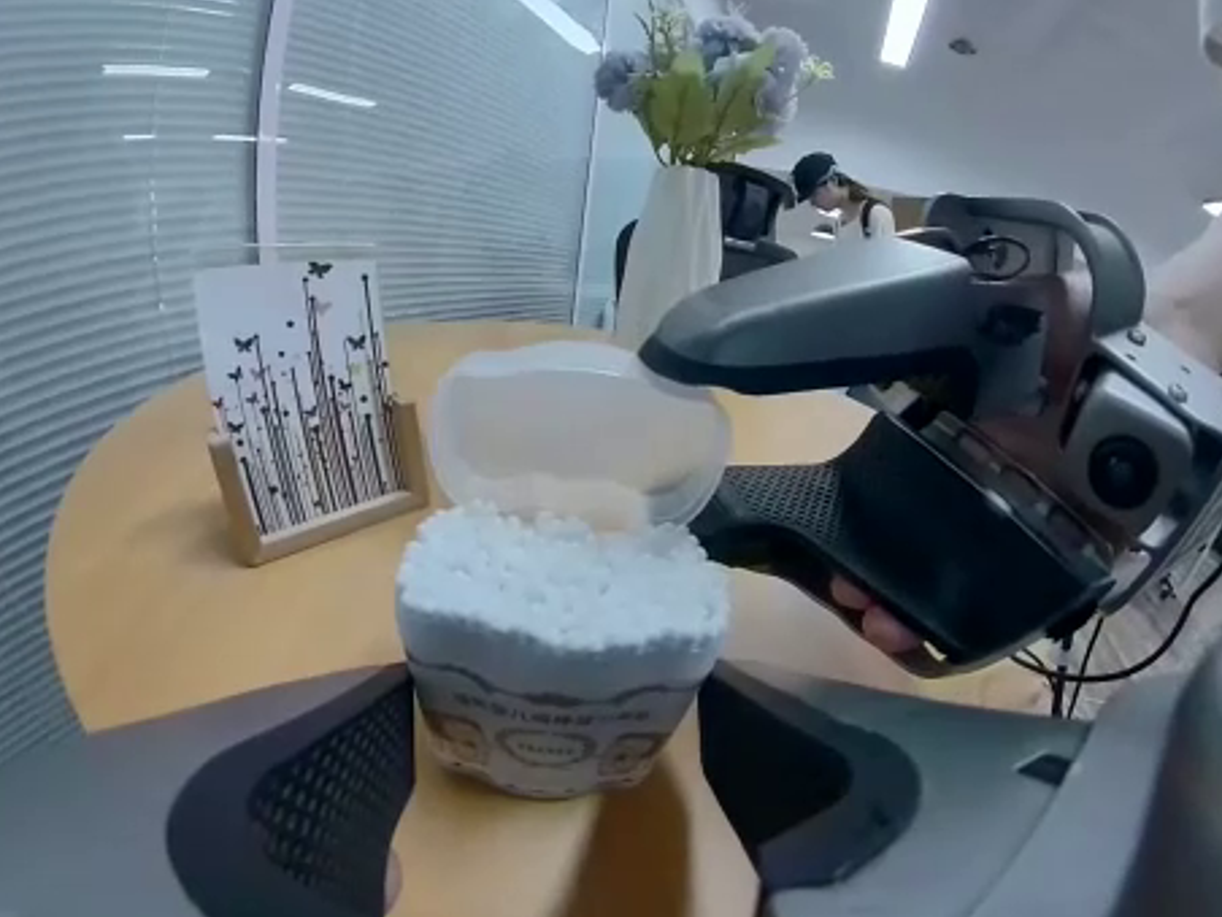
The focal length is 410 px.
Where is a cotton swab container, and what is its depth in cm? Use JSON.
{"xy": [563, 615], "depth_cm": 6.6}
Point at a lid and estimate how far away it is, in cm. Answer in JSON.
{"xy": [571, 428], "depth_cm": 8.6}
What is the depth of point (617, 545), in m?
0.079
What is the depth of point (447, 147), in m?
0.781
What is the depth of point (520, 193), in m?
1.054
